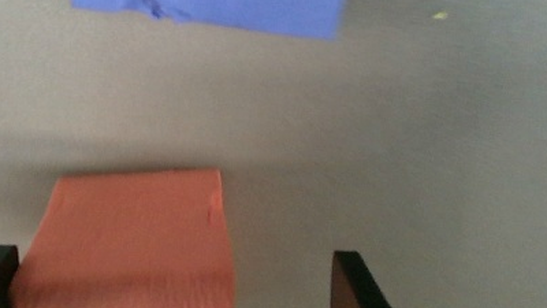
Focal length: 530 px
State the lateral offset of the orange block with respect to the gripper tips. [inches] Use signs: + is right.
-0.5
